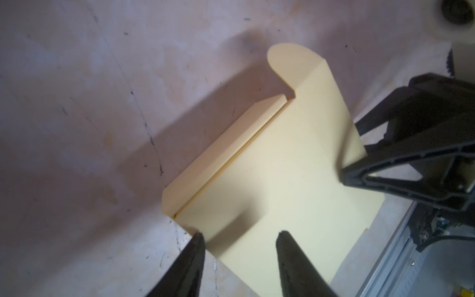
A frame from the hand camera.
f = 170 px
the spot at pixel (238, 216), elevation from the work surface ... 4 centimetres
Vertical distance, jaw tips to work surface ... 5 centimetres
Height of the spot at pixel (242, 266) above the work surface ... 4 centimetres
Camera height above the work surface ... 13 centimetres
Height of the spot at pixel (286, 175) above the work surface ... 4 centimetres
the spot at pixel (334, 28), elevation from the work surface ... 0 centimetres
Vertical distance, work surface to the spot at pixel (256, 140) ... 4 centimetres
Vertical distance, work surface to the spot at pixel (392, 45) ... 0 centimetres
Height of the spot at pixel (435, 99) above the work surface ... 8 centimetres
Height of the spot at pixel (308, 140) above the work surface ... 5 centimetres
